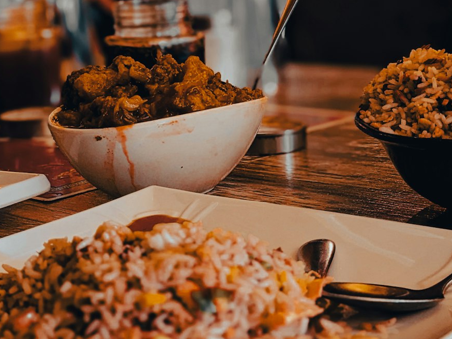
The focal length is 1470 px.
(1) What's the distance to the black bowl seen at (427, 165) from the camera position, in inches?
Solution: 36.2 inches.
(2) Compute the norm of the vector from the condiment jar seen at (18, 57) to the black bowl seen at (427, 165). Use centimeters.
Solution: roughly 57.7 centimeters
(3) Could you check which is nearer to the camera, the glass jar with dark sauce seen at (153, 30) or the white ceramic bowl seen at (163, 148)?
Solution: The white ceramic bowl is closer to the camera.
